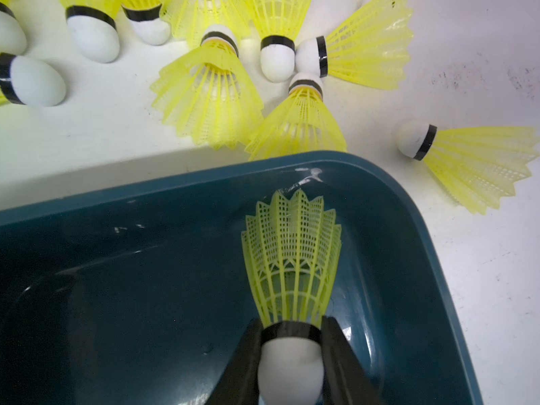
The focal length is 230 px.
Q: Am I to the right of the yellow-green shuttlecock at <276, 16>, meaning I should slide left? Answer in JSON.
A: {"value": true}
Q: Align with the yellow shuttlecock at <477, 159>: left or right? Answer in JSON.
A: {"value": "right"}
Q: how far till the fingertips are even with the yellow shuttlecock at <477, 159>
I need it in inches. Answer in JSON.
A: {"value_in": 3.5}
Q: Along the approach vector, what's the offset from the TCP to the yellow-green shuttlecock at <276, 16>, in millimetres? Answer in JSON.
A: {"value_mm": 134}
